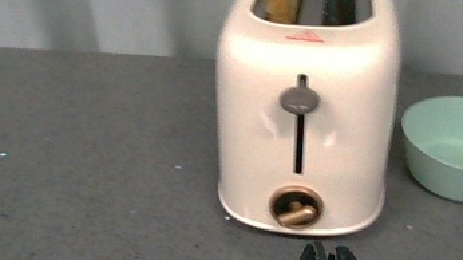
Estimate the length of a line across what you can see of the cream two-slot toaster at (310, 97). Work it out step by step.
Physical size ≈ 12.0 cm
Opposite edges: (217, 97), (395, 97)
Size in pixels = 395 - 217 = 178 px
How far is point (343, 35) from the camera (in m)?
0.342
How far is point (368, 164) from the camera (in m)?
0.373
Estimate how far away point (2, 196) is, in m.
0.459
